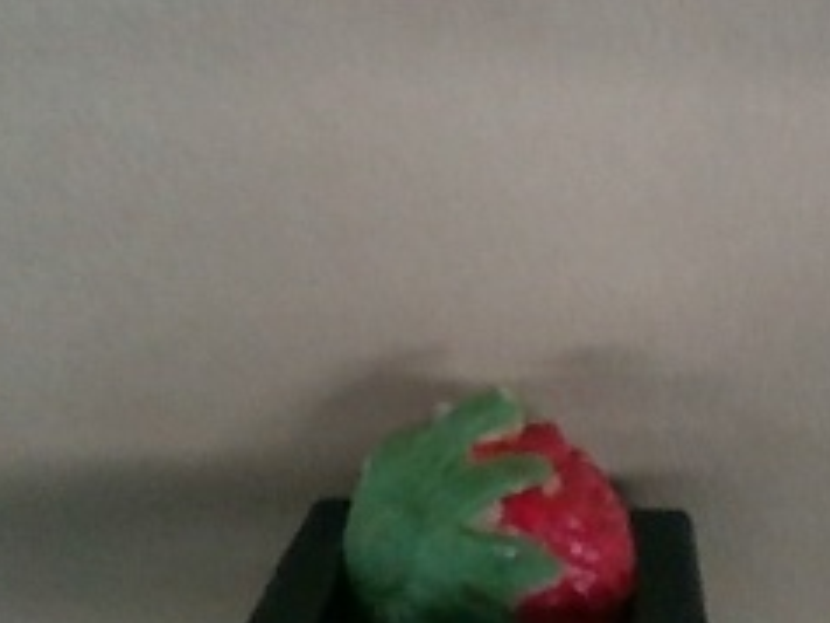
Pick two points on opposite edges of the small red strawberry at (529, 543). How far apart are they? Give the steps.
True size ≈ 3.0 cm
Edge pixels: (356, 601), (628, 511)
Apparent size = √((628 − 356)² + (601 − 511)²) = 287 px
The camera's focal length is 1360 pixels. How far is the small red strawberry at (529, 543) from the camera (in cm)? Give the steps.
Depth = focal length × true size / apparent size = 1360 × 3.0 / 287 = 14.2 cm
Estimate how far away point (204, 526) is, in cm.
15.8
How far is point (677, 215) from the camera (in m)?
0.151
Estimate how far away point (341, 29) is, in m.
0.145
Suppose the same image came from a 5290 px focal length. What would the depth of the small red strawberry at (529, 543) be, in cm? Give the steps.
Depth = focal length × true size / apparent size = 5290 × 3.0 / 287 = 55.3 cm
